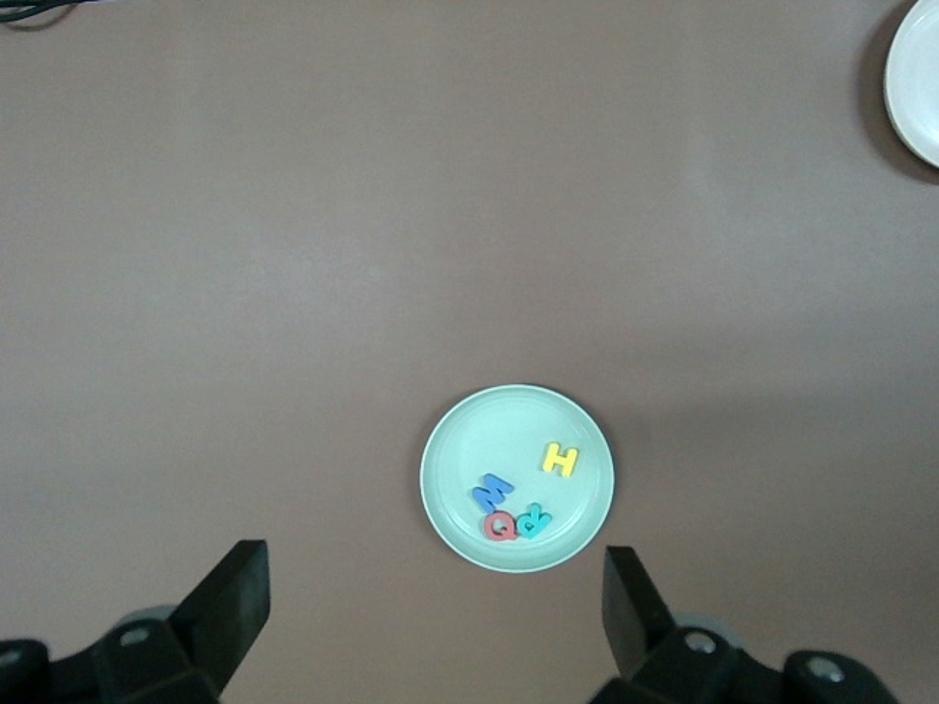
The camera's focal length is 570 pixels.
Prompt: Tell me the distance from the camera to the mint green plate seen at column 501, row 431.
Response: Approx. 606 millimetres

Prompt: The mint green plate seen at column 501, row 431 is to the right of the end effector, true? (Y/N)
Response: Y

